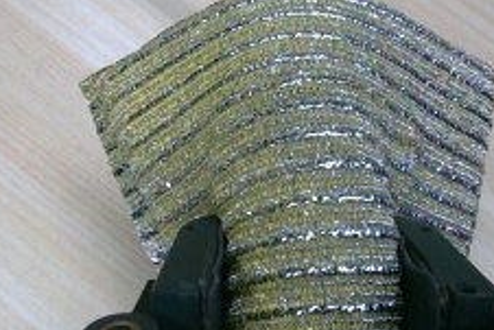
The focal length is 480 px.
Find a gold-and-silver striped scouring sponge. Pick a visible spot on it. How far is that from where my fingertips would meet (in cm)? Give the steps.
Where the fingertips would meet: pixel (300, 261), depth ≈ 11.2 cm
Gold-and-silver striped scouring sponge: pixel (293, 116), depth ≈ 9.6 cm
Ahead = object depth − fingertip depth = 9.6 − 11.2 = -1.6 cm
Right of the fingertips ≈ -0.3 cm
Down from the fingertips ≈ -3.0 cm
Straight-line distance = √(ahead² + right² + down²) = √((-1.6)² + (-0.3)² + (-3.0)²) = 3.4 cm
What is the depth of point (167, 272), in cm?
7.9
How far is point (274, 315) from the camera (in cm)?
8.6
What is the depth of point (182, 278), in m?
0.08
